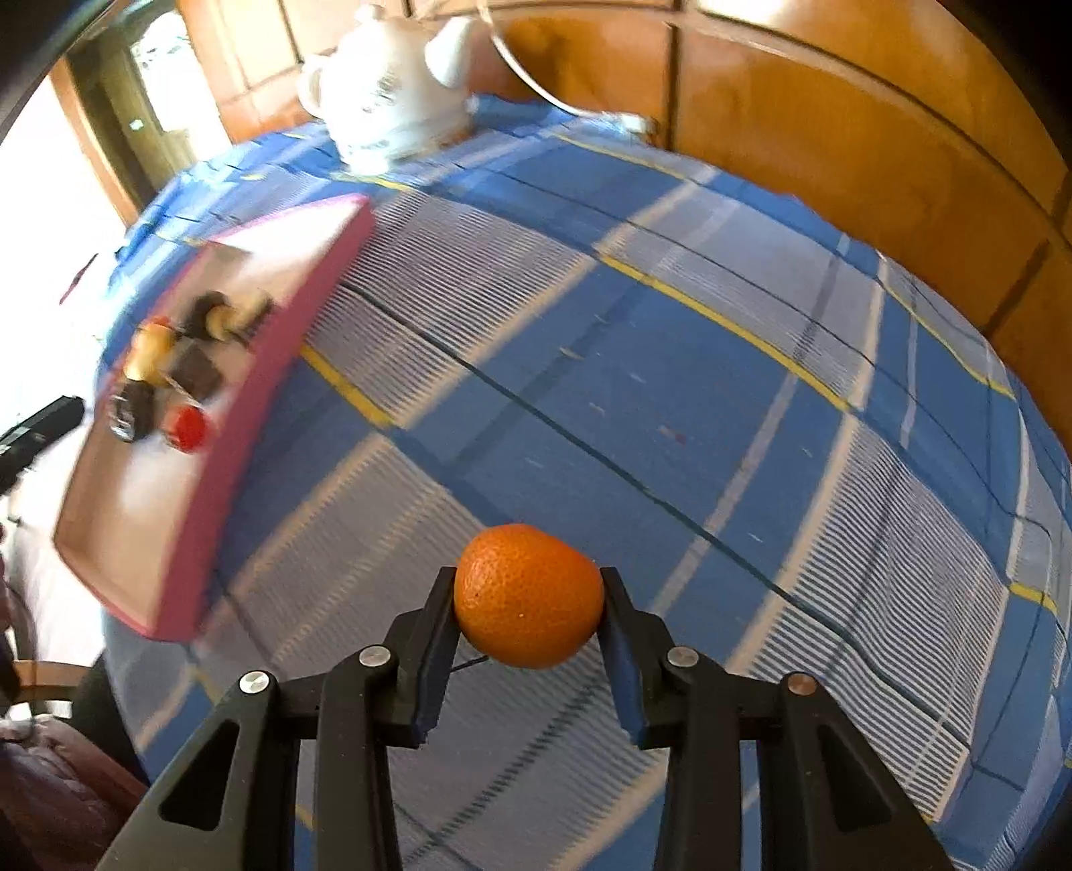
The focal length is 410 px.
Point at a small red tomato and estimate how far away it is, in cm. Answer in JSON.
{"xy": [184, 425], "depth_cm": 16.3}
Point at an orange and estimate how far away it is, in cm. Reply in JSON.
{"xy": [526, 593], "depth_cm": 9.3}
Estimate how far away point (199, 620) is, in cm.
14.0
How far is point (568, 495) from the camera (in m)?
0.162
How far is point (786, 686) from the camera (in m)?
0.062
